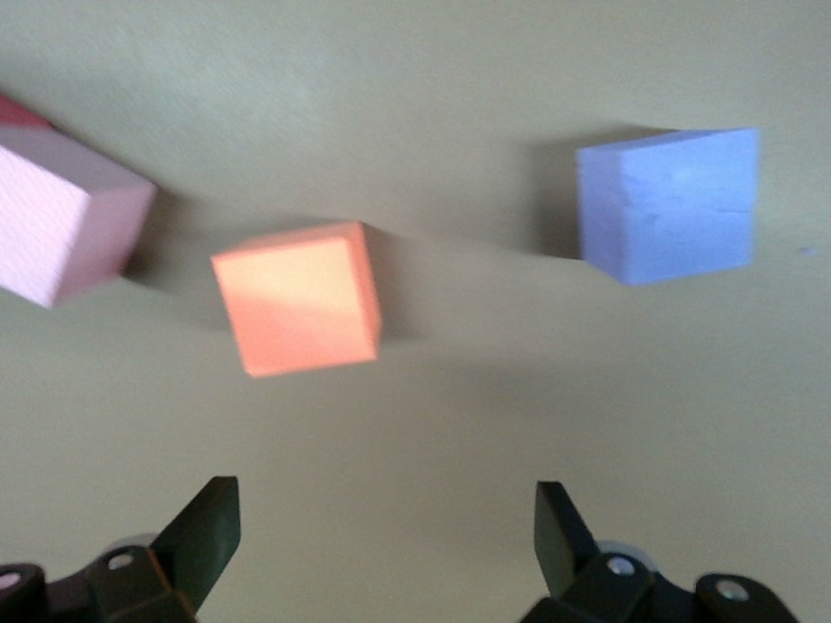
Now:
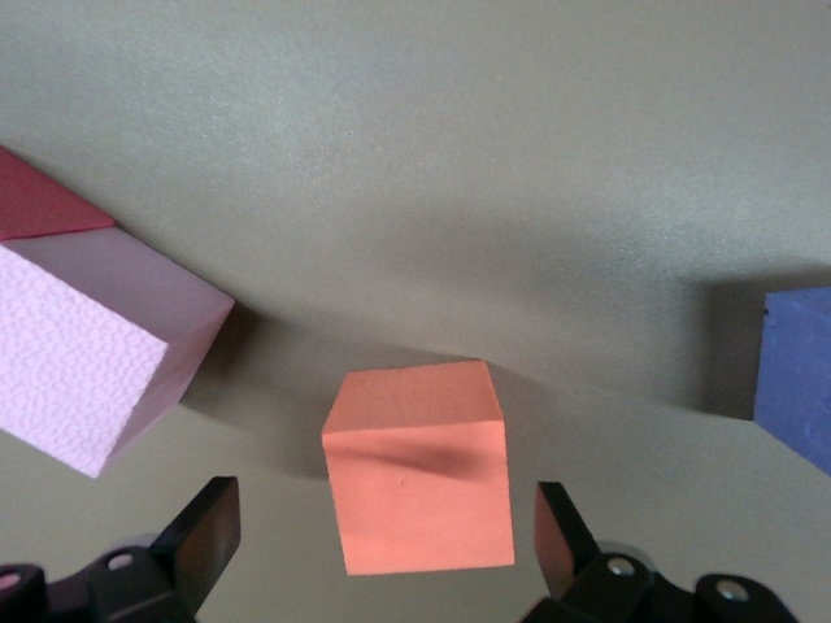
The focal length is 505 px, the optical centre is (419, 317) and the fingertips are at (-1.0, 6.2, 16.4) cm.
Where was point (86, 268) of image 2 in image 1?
[22, 143]
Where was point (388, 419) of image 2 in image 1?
[267, 248]
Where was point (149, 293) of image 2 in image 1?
[77, 167]
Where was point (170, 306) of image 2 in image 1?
[95, 177]
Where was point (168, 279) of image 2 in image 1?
[95, 162]
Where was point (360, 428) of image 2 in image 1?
[245, 255]
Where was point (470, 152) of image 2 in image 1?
[326, 46]
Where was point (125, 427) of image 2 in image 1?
[66, 266]
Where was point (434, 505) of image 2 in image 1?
[306, 312]
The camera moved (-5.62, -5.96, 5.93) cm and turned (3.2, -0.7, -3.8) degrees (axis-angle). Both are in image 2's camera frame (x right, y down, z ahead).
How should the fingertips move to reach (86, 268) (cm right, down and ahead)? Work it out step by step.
Match in image 1: (22, 143)
Lens distortion: small
Without the rotation = (22, 143) rotated by (-3.2, 0.7, 3.8) degrees = (50, 151)
Parallax in y = 151 − 268 = -117 px
Pixels from centre = 151 − 317 = -166 px
Depth = (focal length × move down − pixels from centre × move ahead) ÷ parallax = (505 × (-5.96) − (-166) × 5.93) ÷ (-117) = (-3009.8 − (-984.38)) ÷ (-117) = -2025.42 ÷ (-117) = 17.3 cm
Right of the camera = (x − centre x) × depth ÷ focal length = (86 − 419) × 17.3 ÷ 505 = -11.4 cm
Down from the camera = (y − centre y) × depth ÷ focal length = (268 − 317) × 17.3 ÷ 505 = -1.7 cm
From the fingertips = (right, down, depth) − fingertips = (-11.4, -1.7, 17.3) − (-1.0, 6.2, 16.4) = (-10.4, -7.9, 0.9) cm
Would closing now pinch that exact spot? no
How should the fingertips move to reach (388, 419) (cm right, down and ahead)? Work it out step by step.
Match in image 1: (267, 248)
Lens distortion: small
Without the rotation = (267, 248) rotated by (-3.2, 0.7, 3.8) degrees = (279, 267)
Parallax in y = 267 − 419 = -152 px
Pixels from centre = 267 − 317 = -50 px
Depth = (focal length × move down − pixels from centre × move ahead) ÷ parallax = (505 × (-5.96) − (-50) × 5.93) ÷ (-152) = (-3009.8 − (-296.5)) ÷ (-152) = -2713.3 ÷ (-152) = 17.9 cm
Right of the camera = (x − centre x) × depth ÷ focal length = (388 − 419) × 17.9 ÷ 505 = -1.1 cm
Down from the camera = (y − centre y) × depth ÷ focal length = (419 − 317) × 17.9 ÷ 505 = 3.6 cm
From the fingertips = (right, down, depth) − fingertips = (-1.1, 3.6, 17.9) − (-1.0, 6.2, 16.4) = (-0.1, -2.6, 1.5) cm
Would closing now pinch that exact spot? no
